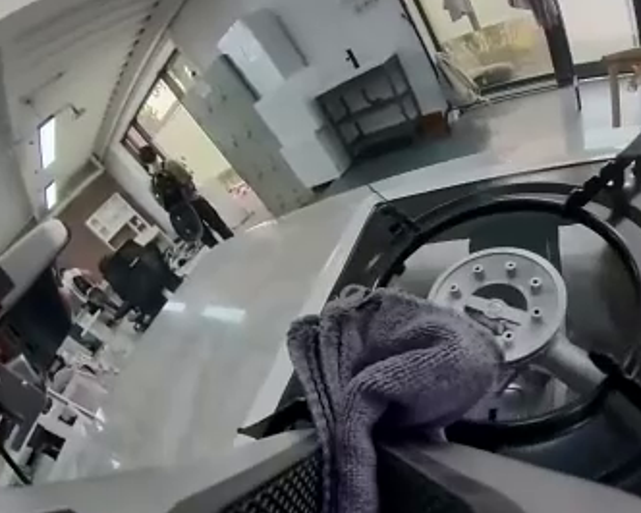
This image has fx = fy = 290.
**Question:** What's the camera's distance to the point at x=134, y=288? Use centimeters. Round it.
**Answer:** That's 224 cm.

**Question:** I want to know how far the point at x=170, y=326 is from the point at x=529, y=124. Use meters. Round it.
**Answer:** The distance is about 2.31 m.

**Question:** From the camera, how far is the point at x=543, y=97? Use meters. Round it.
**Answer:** 1.81 m.

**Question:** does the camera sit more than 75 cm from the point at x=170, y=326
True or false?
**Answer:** false

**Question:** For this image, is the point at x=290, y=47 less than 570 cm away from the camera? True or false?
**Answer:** true

